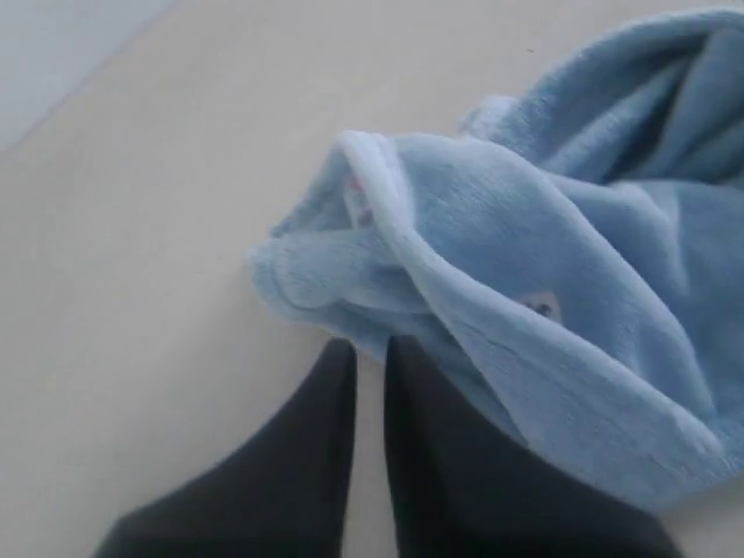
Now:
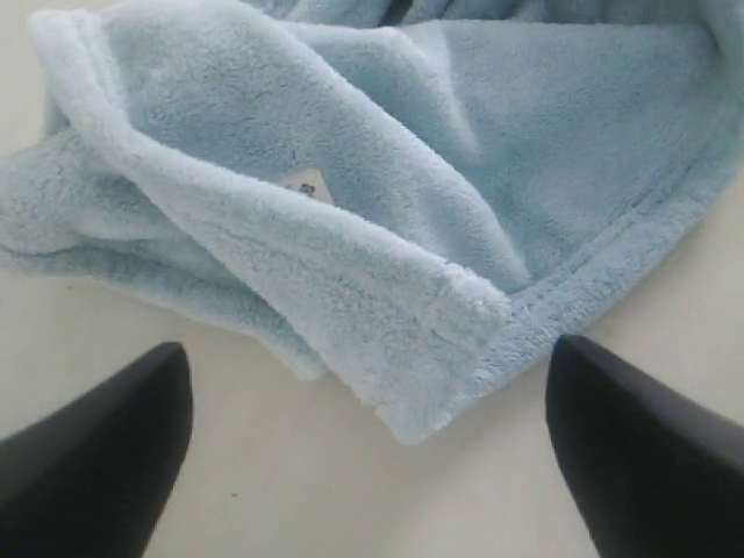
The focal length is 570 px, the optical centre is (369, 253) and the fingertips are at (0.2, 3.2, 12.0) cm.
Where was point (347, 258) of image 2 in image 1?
[588, 382]
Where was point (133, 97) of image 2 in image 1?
[422, 217]
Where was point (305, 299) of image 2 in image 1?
[536, 402]
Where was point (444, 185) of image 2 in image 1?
[660, 324]
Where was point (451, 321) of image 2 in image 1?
[669, 451]
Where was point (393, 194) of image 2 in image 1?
[615, 324]
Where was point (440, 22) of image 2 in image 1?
[674, 183]
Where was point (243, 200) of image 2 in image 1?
[513, 321]
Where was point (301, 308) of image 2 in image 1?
[529, 408]
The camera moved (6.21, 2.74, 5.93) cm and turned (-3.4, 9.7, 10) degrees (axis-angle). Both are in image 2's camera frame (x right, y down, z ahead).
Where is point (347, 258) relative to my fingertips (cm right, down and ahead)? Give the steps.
In image 1: (588, 382)
Lens distortion: small
Corrected for the turn = (588, 382) rotated by (3.4, -9.7, -10) degrees = (497, 312)
Shift in x = 497 - 347 = 150 px
Pixels from centre = 497 - 369 = 128 px
Depth = (focal length · move right - pixels from centre · move ahead) / shift = (570 · 6.21 - 128 · 5.93) / 150 = (3539.7 - 759.04) / 150 = 2780.66 / 150 = 18.5 cm
Right of the camera = (x - centre x) · depth / focal length = (347 - 369) · 18.5 / 570 = -0.7 cm
Down from the camera = (y - centre y) · depth / focal length = (258 - 253) · 18.5 / 570 = 0.2 cm
From the fingertips = (right, down, depth) - fingertips = (-0.7, 0.2, 18.5) - (0.2, 3.2, 12.0) = (-0.9, -3.0, 6.5) cm
Would closing now pinch that exact spot? no
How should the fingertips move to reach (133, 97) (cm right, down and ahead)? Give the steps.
In image 1: (422, 217)
Lens distortion: small
Corrected for the turn = (422, 217) rotated by (3.4, -9.7, -10) degrees = (316, 183)
Shift in x = 316 - 133 = 183 px
Pixels from centre = 316 - 369 = -53 px
Depth = (focal length · move right - pixels from centre · move ahead) / shift = (570 · 6.21 - (-53) · 5.93) / 183 = (3539.7 - (-314.29)) / 183 = 3853.99 / 183 = 21.1 cm
Right of the camera = (x - centre x) · depth / focal length = (133 - 369) · 21.1 / 570 = -8.7 cm
Down from the camera = (y - centre y) · depth / focal length = (97 - 253) · 21.1 / 570 = -5.8 cm
From the fingertips = (right, down, depth) - fingertips = (-8.7, -5.8, 21.1) - (0.2, 3.2, 12.0) = (-8.9, -9.0, 9.1) cm
Would closing now pinch that exact spot? no
